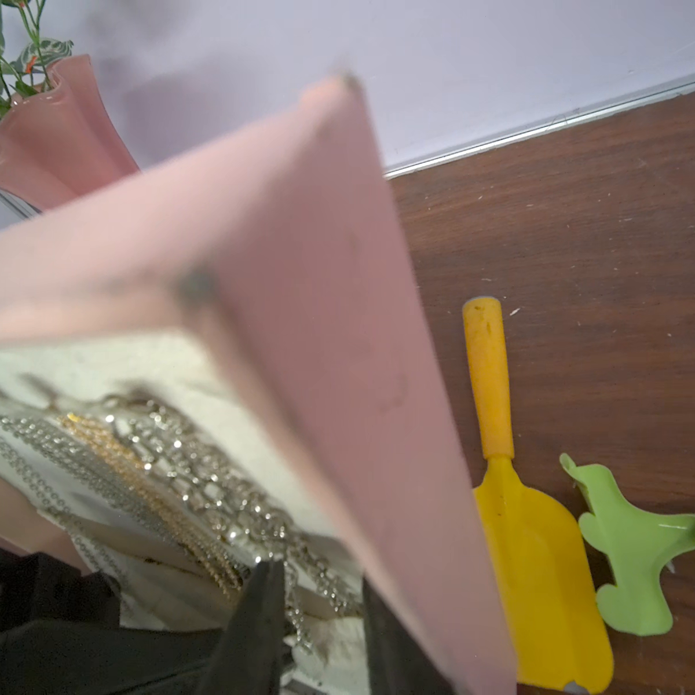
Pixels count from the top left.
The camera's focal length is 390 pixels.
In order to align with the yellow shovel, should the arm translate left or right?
right
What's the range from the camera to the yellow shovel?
20.0 centimetres
